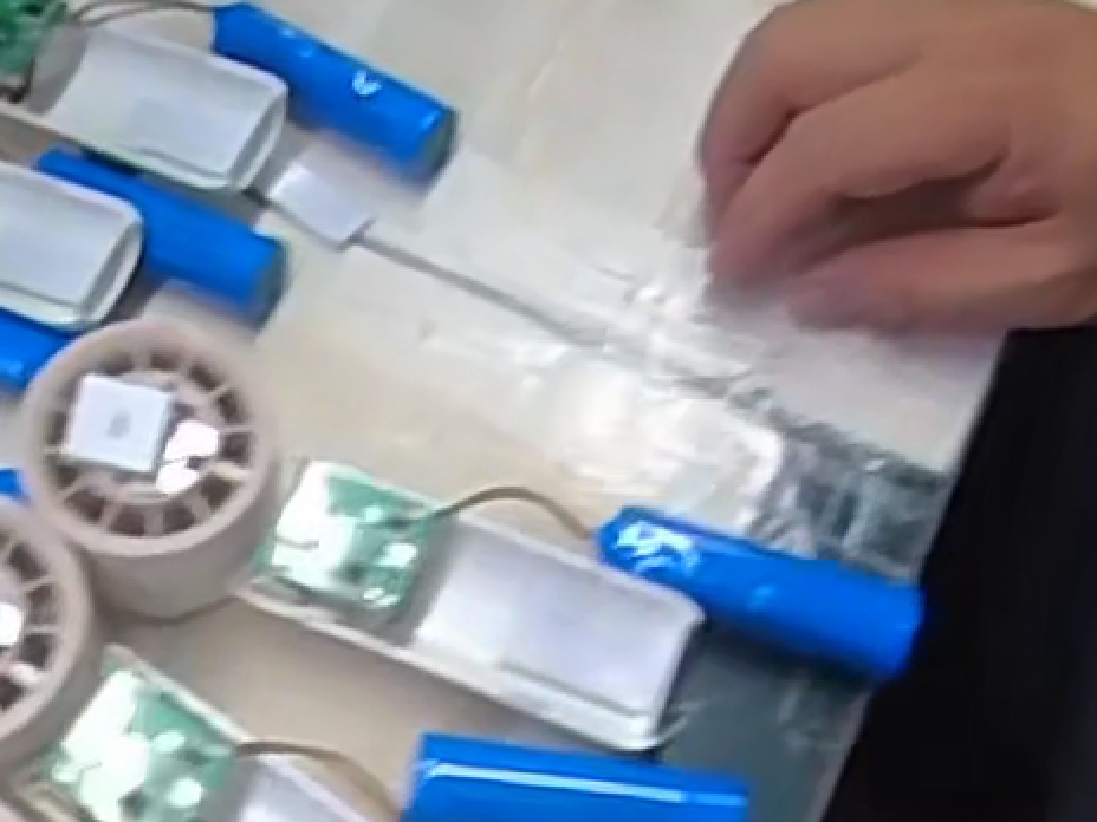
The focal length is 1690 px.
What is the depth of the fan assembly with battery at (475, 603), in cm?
38.4
